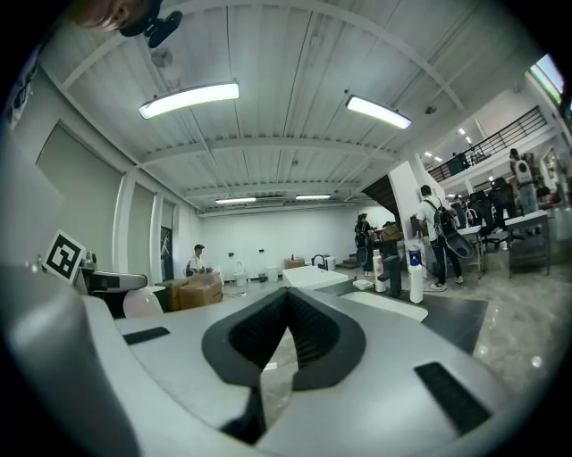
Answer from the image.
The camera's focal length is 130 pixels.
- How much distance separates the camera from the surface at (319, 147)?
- 7.5 feet.
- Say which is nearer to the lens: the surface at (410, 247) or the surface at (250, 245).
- The surface at (410, 247).
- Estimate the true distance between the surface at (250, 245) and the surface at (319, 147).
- 13.2 feet.
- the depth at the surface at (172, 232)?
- 11.0 feet.
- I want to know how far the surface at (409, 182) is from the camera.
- 10.7 feet.
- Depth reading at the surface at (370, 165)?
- 11.0 feet.
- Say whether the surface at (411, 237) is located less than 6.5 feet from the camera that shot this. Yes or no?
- No.
